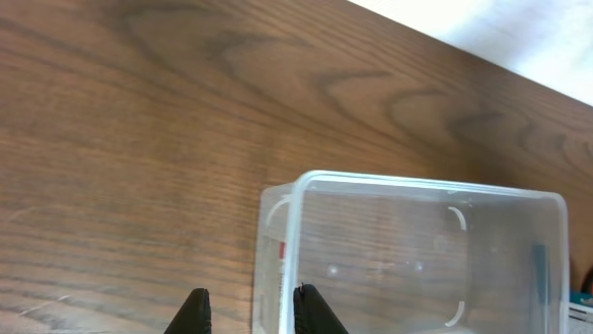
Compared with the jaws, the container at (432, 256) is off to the right.
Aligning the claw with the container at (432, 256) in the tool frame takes 19.7 cm right and 18.2 cm down.
